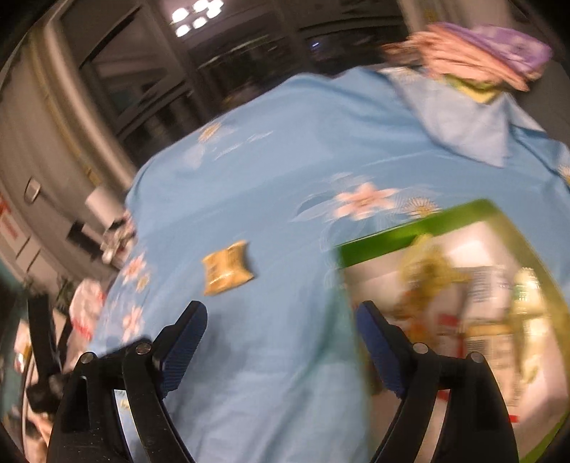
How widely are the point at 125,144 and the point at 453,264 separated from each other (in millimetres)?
1655

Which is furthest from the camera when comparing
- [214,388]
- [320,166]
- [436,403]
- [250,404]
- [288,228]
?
[320,166]

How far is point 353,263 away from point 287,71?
46.93 inches

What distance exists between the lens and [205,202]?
0.590m

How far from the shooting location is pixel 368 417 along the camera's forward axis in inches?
5.32

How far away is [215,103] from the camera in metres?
1.043

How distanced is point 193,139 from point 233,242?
1.266ft

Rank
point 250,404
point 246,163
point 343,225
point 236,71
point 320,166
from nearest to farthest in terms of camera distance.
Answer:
point 250,404 < point 343,225 < point 320,166 < point 246,163 < point 236,71

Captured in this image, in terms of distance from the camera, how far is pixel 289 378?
19.7 cm

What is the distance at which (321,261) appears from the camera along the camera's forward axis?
0.987 ft

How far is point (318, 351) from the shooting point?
0.209 m

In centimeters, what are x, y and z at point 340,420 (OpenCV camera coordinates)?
(5.3, 17.3, 14.3)

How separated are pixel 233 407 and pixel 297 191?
403 mm

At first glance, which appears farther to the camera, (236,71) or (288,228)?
(236,71)

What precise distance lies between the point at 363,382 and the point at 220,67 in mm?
1403

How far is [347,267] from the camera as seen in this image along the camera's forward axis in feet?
0.750

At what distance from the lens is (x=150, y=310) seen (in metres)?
0.366

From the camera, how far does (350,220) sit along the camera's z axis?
330mm

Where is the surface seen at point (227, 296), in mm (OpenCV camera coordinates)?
(-89, 100, 322)

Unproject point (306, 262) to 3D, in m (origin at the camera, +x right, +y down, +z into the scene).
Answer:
(0.030, 0.044, 0.312)

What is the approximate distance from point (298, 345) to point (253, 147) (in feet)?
1.561

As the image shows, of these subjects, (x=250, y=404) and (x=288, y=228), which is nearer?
(x=250, y=404)

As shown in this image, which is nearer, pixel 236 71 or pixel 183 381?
pixel 183 381
